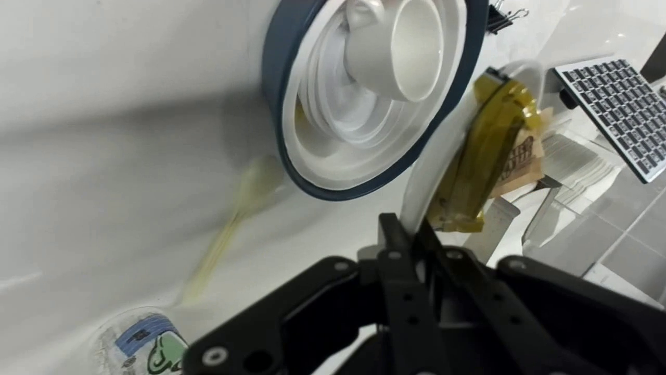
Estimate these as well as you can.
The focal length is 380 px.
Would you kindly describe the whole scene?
A black gripper reaches over a white surface, with a shiny yellow packet close to its fingers. Nearby are a dark blue-rimmed round container holding white dishware, a pale spoon-shaped utensil and a clear container with a colourful label. A keyboard and some other items are visible towards the right.

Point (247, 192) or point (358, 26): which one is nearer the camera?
Point (358, 26)

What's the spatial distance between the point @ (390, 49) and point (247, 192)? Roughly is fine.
Around 16 cm

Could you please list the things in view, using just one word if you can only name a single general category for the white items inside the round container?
Dishware

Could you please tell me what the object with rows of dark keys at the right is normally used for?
It is normally used for typing text and commands into a computer or similar device.

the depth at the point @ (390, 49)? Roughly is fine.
Around 22 cm

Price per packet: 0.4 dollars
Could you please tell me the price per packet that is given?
0.4 dollars

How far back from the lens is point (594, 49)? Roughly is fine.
Around 64 cm

